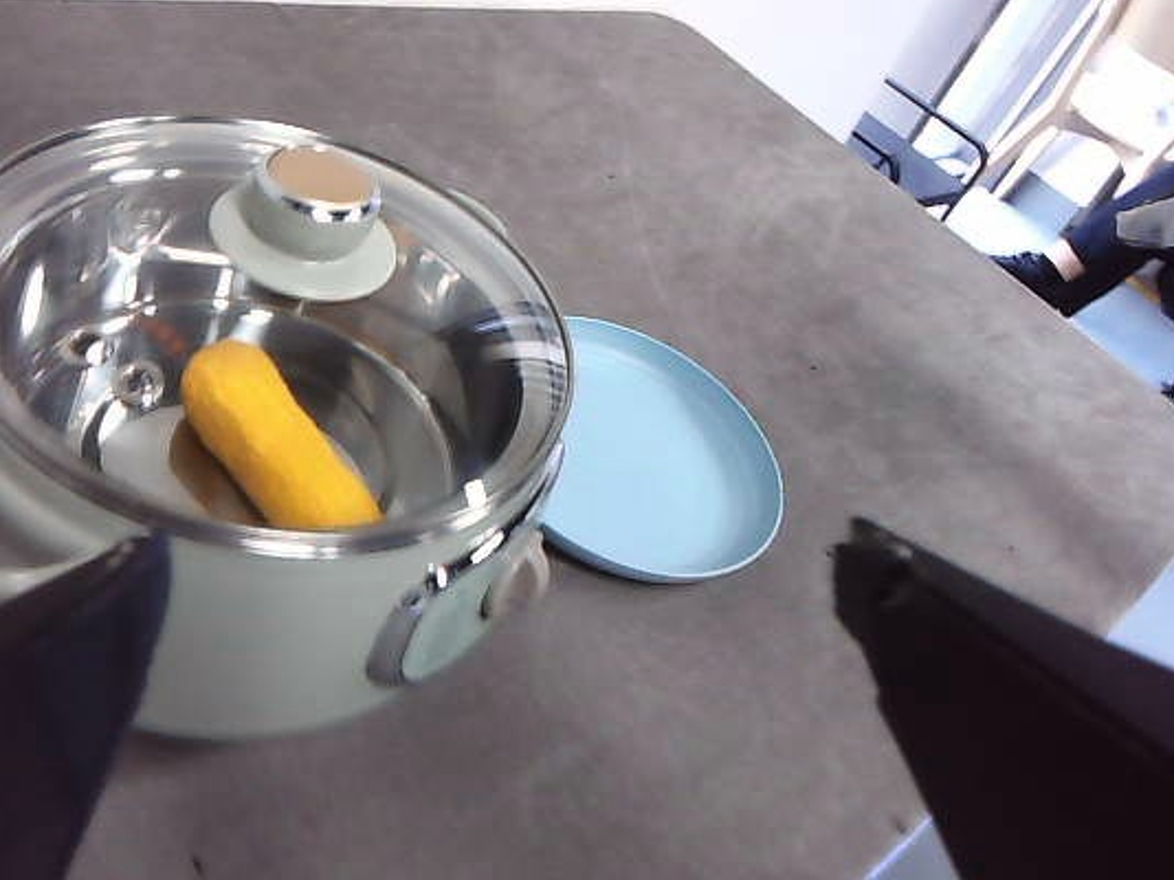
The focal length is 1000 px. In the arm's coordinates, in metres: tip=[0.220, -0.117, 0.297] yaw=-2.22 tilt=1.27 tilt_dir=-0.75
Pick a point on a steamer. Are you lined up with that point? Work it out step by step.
Steamer: at (231, 487)
Spot straight below the gripper: below the image
Gap right in the image ≈ -0.050 m
Gap up in the image ≈ 0.213 m
Image right, in the arm's axes = (cos(yaw), sin(yaw)) = (cos(-2.22), sin(-2.22)) = (-0.605, -0.797)
Image up, in the arm's axes = (-sin(yaw), cos(yaw)) = (0.797, -0.605)
Move = gap right × image right + gap up × image up = -0.050 × (-0.605, -0.797) + 0.213 × (0.797, -0.605) = (0.200, -0.089) m
New position = tip + move = (0.220, -0.117) + (0.200, -0.089) = (0.420, -0.206) m
Distance to move = √(0.200² + (-0.089)²) = 0.219 m
Lined up (within 0.02 m)? 0.219 ≥ 0.02, so no
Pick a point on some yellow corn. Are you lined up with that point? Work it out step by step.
Yellow corn: at (275, 438)
Spot straight below the gripper: below the image
Gap right in the image ≈ -0.036 m
Gap up in the image ≈ 0.213 m
Image right, in the arm's axes = (cos(yaw), sin(yaw)) = (cos(-2.22), sin(-2.22)) = (-0.605, -0.797)
Image up, in the arm's axes = (-sin(yaw), cos(yaw)) = (0.797, -0.605)
Move = gap right × image right + gap up × image up = -0.036 × (-0.605, -0.797) + 0.213 × (0.797, -0.605) = (0.192, -0.100) m
New position = tip + move = (0.220, -0.117) + (0.192, -0.100) = (0.412, -0.217) m
Distance to move = √(0.192² + (-0.100)²) = 0.216 m
Lined up (within 0.02 m)? 0.216 ≥ 0.02, so no
